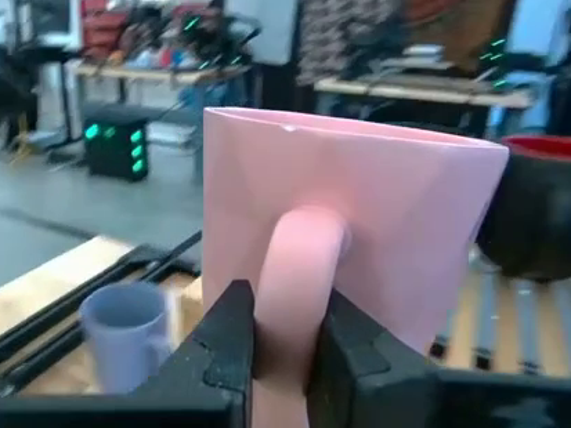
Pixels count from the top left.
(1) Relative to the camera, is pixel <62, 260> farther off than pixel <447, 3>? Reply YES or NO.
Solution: NO
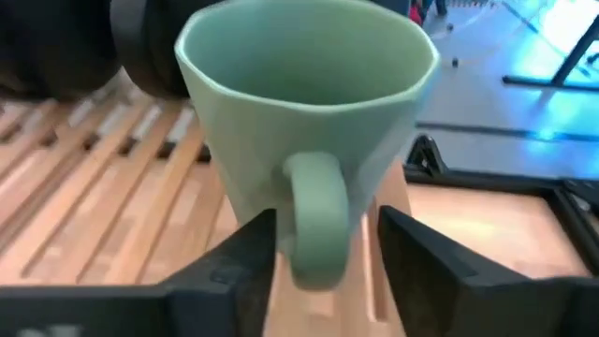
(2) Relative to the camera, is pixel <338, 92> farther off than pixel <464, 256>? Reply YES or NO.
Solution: YES
